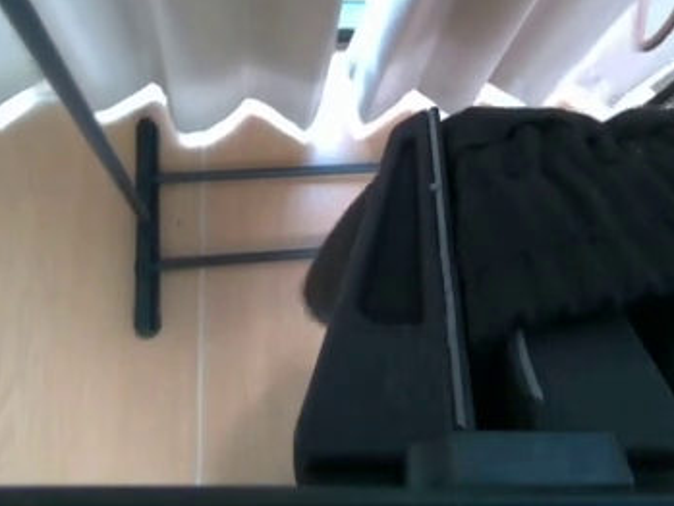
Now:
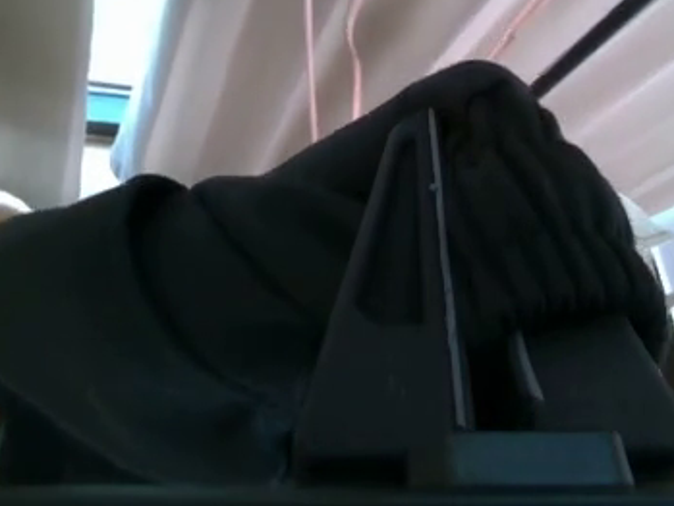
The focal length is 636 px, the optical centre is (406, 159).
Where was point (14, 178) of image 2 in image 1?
[264, 88]
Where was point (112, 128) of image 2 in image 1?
[347, 33]
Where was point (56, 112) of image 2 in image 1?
[314, 15]
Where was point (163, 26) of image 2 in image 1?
out of view
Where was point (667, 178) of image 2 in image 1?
out of view
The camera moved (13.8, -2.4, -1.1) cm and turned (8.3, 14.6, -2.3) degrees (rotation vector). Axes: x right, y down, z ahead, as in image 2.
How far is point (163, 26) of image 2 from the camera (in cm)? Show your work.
Match in image 1: out of view, so can't triangulate
Estimated depth ≈ 75.4 cm
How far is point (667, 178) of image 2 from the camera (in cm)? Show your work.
Match in image 1: out of view, so can't triangulate
Estimated depth ≈ 153.6 cm
